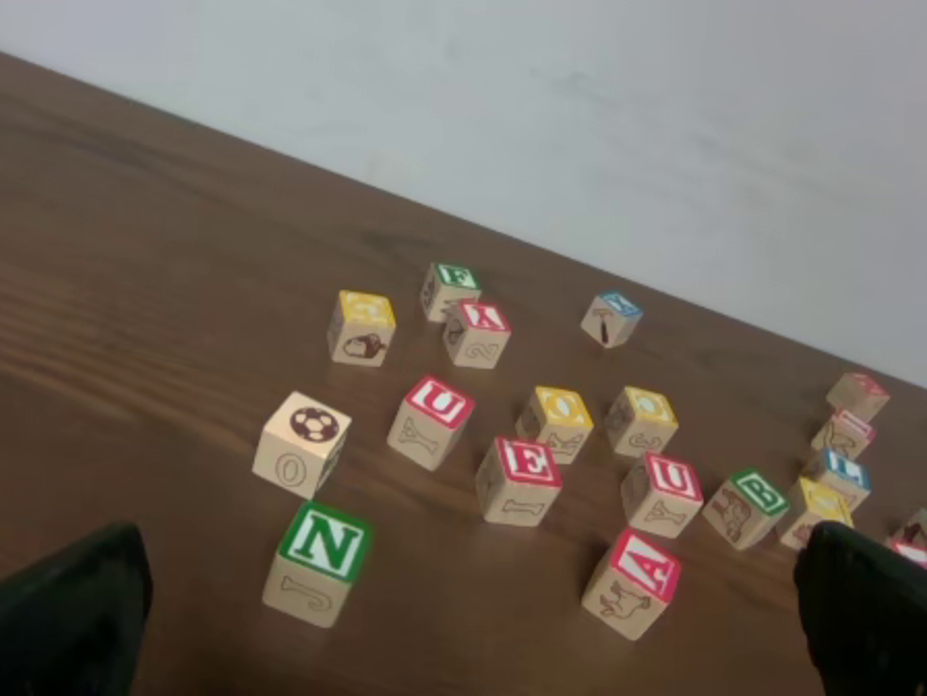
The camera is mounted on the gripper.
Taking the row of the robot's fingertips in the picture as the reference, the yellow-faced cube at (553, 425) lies above it.
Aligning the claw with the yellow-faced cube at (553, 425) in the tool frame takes 1.8in to the right and 5.5in down.
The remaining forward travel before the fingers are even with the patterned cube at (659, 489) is 8.1in.
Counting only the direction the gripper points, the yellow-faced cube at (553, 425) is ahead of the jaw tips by 9.2in.
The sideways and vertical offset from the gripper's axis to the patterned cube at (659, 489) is 3.9in to the right and 6.3in down.
